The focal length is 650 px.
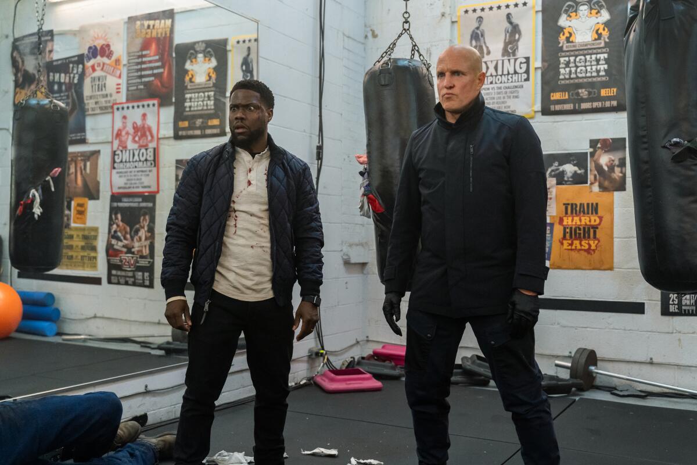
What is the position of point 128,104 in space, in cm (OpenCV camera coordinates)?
(-121, -70, 355)

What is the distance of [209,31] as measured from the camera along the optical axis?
3.78 m

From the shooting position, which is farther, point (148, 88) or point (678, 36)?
point (148, 88)

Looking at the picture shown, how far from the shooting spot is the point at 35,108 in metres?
2.94

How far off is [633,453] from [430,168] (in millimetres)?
1751

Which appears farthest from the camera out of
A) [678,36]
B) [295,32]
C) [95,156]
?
[295,32]

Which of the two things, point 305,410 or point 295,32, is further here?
point 295,32

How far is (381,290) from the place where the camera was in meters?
5.11

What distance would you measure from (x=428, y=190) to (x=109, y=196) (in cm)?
202

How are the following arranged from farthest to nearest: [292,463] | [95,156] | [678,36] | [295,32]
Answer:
[295,32]
[95,156]
[292,463]
[678,36]

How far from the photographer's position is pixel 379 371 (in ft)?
15.0

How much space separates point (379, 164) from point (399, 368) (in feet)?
6.51

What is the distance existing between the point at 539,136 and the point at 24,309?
3450mm

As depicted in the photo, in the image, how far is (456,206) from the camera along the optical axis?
222cm

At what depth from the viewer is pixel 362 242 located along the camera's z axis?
512 centimetres

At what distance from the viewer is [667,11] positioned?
2090 mm

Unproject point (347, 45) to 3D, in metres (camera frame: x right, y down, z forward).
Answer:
(-0.01, -1.44, 4.99)

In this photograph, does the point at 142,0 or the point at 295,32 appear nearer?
the point at 142,0

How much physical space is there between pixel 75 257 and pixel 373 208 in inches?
61.6

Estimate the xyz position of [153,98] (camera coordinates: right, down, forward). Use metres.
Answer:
(-1.09, -0.75, 3.62)

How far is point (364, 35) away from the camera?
17.3ft

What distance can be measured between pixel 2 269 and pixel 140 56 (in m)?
1.40

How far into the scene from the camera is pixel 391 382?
4.48 metres
